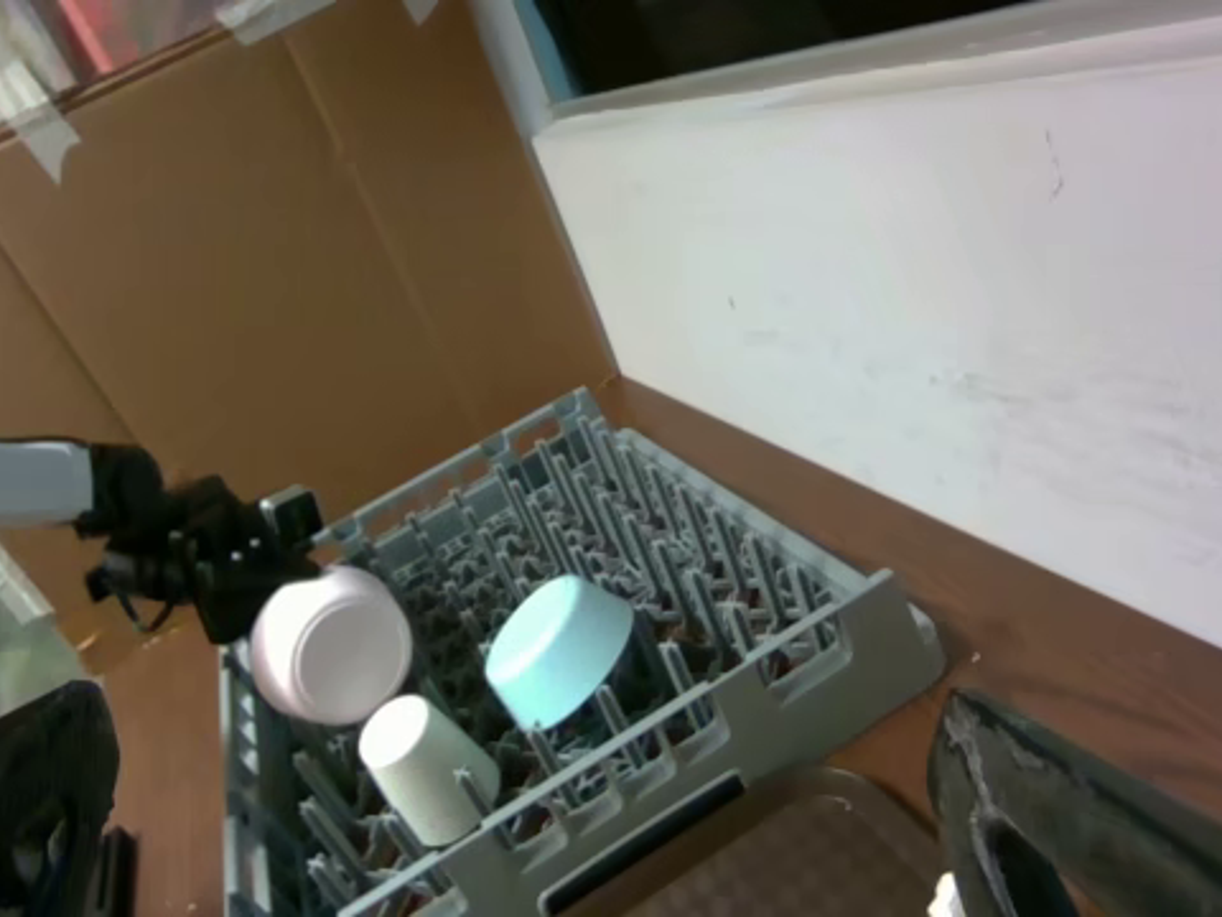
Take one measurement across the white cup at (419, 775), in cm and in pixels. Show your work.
Real size ~ 6.6 cm
Edge pixels: (391, 804), (463, 732)
Apparent size = sqrt((463 - 391)**2 + (804 - 732)**2) = 102 px
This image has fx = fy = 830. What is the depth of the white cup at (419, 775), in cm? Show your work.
Depth = focal length * real size / apparent size = 830 * 6.6 / 102 = 53.7 cm
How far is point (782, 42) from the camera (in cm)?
64.9
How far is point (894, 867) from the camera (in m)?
0.464
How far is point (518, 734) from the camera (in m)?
0.650
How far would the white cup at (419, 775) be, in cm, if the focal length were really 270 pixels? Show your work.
Depth = focal length * real size / apparent size = 270 * 6.6 / 102 = 17.5 cm
